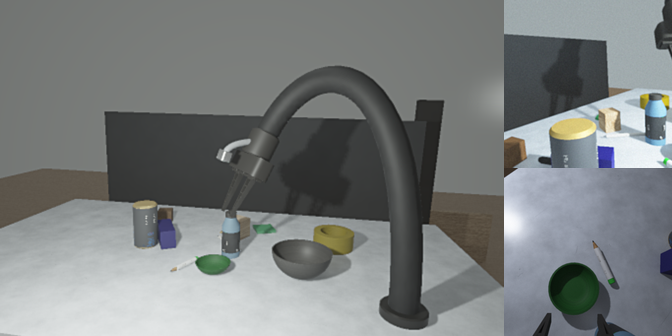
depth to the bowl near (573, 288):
26 centimeters
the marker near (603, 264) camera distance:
27 centimeters
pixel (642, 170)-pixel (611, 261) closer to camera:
pixel (611, 261)
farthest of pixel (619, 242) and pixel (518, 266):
pixel (619, 242)
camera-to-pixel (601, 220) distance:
31 centimeters
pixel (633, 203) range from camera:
34 centimeters
